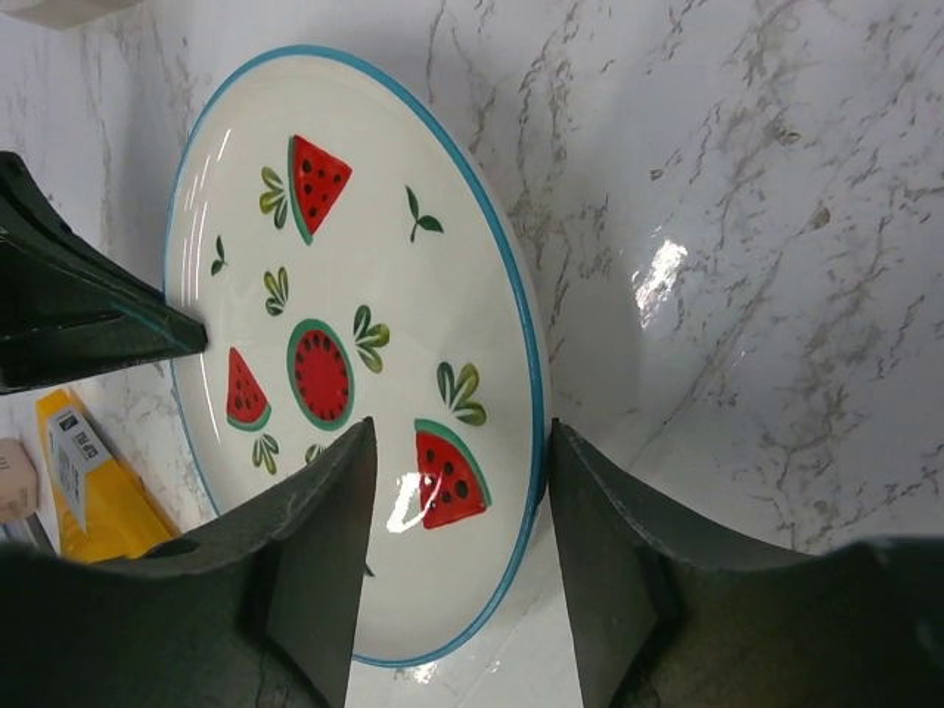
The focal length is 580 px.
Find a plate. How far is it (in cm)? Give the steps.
Location: (345, 258)
Edges: (286, 49), (428, 660)
Size in pixels = √((428 − 286)² + (660 − 49)²) = 627 px
Actual size ≈ 20.2 cm
Distance = focal length × actual size ÷ size in pixels = 580 × 20.2 ÷ 627 = 18.7 cm
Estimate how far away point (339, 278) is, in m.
0.200
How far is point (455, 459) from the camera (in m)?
0.178
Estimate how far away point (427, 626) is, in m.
0.191
